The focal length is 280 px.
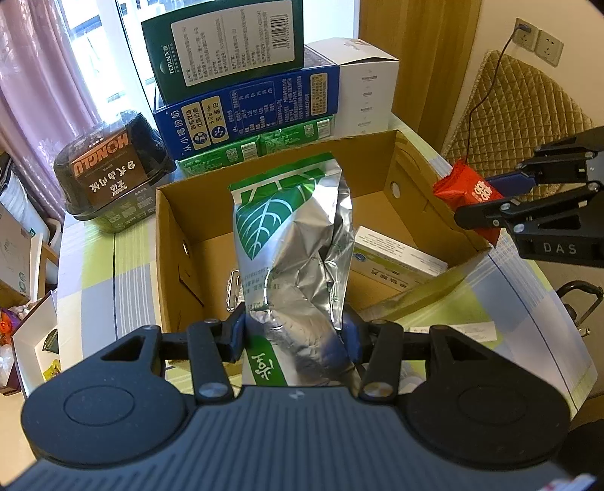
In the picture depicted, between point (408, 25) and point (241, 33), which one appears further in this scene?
point (408, 25)

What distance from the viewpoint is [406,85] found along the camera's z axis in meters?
0.696

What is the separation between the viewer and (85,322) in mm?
342

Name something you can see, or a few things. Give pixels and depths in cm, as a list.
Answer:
- silver-and-green foil pouch (290, 241): 13.4 cm
- cardboard box (170, 241): 29.3 cm

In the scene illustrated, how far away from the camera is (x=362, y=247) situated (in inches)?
13.00

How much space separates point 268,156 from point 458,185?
22.5 centimetres

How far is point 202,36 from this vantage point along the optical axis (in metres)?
0.258

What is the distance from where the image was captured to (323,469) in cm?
3.7

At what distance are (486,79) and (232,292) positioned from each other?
92.1 centimetres

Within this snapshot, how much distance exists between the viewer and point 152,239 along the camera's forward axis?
16.90 inches

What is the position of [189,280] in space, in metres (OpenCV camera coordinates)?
(-0.133, 0.049, 0.328)

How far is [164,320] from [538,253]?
28.0 cm

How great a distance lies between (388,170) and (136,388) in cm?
43.5

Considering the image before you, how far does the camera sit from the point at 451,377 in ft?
0.194

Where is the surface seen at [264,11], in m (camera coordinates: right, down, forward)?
(-0.040, -0.281, 0.259)

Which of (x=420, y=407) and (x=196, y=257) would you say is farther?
(x=196, y=257)

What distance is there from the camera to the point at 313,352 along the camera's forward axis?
115mm

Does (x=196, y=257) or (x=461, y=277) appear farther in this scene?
(x=196, y=257)
